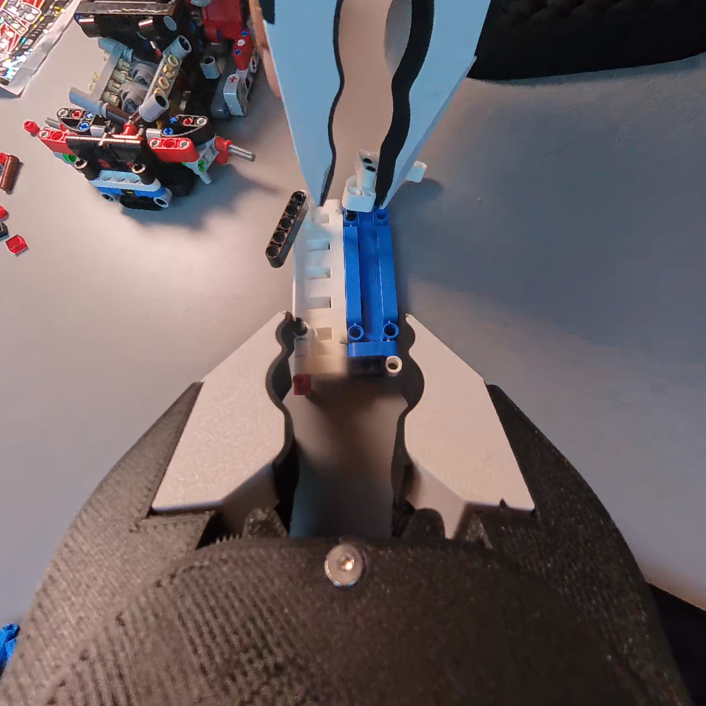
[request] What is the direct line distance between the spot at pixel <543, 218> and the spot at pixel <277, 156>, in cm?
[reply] 15.4 cm
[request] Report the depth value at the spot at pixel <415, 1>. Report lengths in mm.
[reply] 106 mm
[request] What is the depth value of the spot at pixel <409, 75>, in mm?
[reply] 116 mm
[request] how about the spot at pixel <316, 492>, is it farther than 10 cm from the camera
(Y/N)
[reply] Y
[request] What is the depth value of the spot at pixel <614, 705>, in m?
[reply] 0.039 m
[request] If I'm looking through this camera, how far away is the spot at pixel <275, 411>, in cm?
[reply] 8.3 cm
